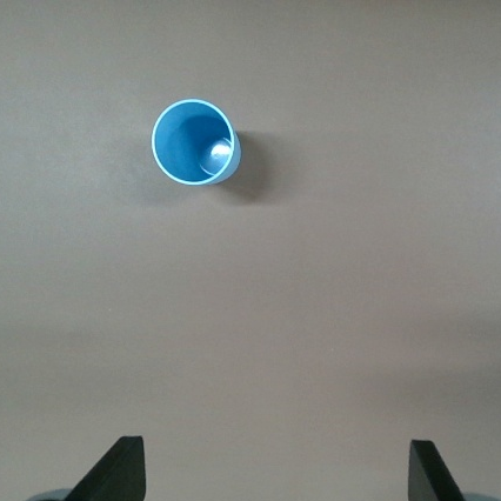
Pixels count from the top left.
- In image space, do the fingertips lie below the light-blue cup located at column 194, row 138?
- yes
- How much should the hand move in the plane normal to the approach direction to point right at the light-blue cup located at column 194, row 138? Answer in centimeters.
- left 11.7 centimeters; up 18.3 centimeters
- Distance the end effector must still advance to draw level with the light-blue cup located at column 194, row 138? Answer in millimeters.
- 374 millimeters
